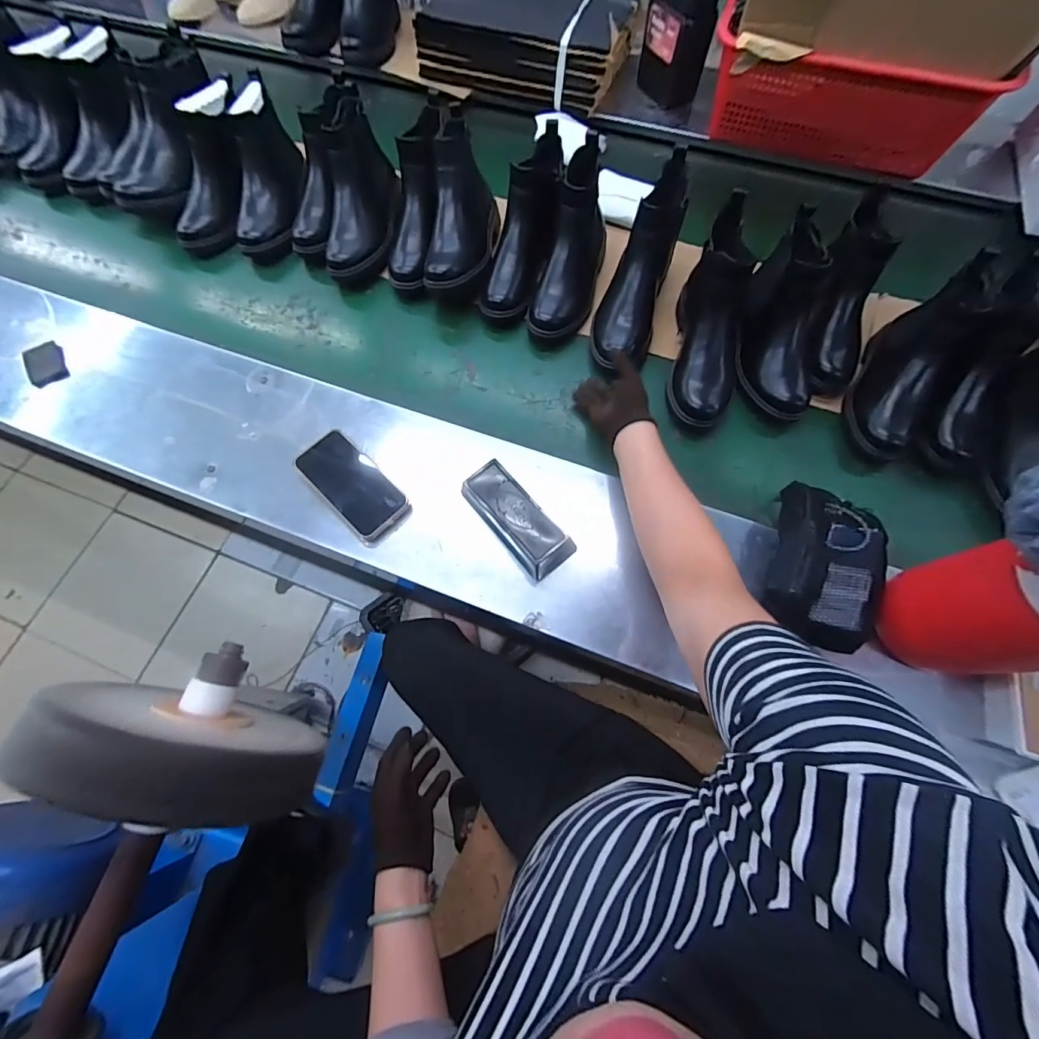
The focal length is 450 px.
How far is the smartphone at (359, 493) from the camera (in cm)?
60.2
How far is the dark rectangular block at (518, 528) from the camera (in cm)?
57.1
